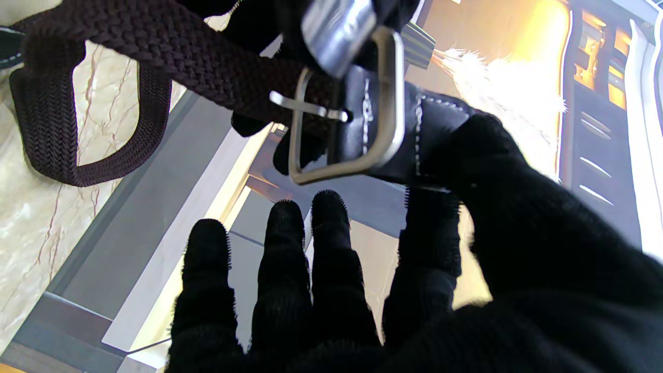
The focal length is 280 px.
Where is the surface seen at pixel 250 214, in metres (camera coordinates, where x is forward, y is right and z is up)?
(0.389, -0.110, -0.039)

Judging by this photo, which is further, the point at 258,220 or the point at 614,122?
the point at 614,122

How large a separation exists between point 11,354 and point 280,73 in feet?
1.430

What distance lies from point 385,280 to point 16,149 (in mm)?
399

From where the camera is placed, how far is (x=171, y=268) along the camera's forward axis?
1.151 ft

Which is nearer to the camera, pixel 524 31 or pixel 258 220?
pixel 258 220

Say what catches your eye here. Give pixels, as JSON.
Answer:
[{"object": "square silver metal buckle", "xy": [391, 109]}]

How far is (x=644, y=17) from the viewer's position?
0.787 m

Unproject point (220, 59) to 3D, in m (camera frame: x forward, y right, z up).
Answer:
(0.121, -0.048, 0.055)

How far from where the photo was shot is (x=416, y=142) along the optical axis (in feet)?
0.303

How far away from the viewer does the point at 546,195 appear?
0.202ft

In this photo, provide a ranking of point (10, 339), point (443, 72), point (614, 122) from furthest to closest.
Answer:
point (614, 122) > point (443, 72) > point (10, 339)

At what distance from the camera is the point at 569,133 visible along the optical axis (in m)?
0.582

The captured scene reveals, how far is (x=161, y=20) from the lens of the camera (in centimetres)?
10.9

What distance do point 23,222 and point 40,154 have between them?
0.072 metres

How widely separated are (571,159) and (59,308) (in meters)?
0.851

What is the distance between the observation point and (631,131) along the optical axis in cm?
62.7

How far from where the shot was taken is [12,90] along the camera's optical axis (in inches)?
6.88
